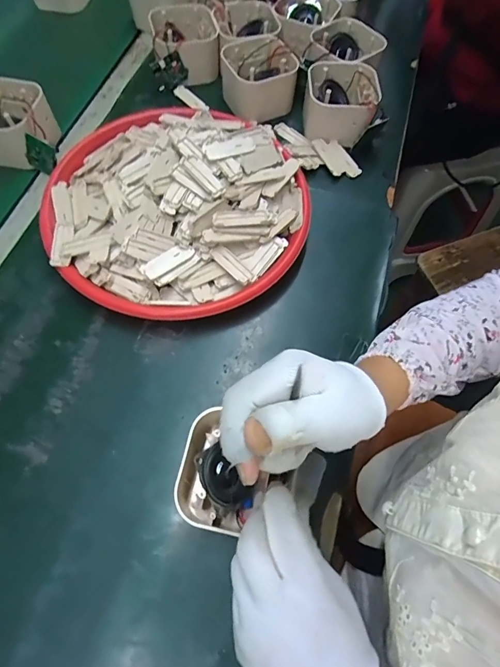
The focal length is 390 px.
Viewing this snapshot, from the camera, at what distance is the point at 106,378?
38.2cm

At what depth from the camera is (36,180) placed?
0.484 meters

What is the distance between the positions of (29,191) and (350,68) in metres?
0.435

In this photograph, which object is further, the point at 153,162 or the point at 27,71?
the point at 27,71

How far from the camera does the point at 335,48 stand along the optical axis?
553 mm

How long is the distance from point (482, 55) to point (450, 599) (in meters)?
0.906

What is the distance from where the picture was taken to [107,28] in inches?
28.58

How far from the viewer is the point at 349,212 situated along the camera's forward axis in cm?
47.7

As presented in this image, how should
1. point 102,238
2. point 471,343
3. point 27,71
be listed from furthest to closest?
point 27,71, point 102,238, point 471,343

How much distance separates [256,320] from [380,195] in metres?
0.232

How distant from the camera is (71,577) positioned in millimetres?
313

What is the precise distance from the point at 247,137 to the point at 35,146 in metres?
0.253

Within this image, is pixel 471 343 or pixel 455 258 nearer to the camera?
pixel 471 343

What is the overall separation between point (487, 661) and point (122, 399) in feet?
1.038

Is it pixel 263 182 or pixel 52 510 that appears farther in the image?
pixel 263 182

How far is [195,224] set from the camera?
1.332 ft

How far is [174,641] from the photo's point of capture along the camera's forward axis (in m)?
0.298

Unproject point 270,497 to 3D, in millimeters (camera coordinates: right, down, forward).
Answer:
(14, 110, 261)

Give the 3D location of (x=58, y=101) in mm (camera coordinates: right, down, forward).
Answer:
(-372, -450, 753)

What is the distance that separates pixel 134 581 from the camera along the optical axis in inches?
12.35

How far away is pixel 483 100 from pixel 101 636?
103.6cm

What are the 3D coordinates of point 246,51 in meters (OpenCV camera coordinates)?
(-0.005, -0.396, 0.544)

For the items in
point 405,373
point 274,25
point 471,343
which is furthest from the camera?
point 274,25
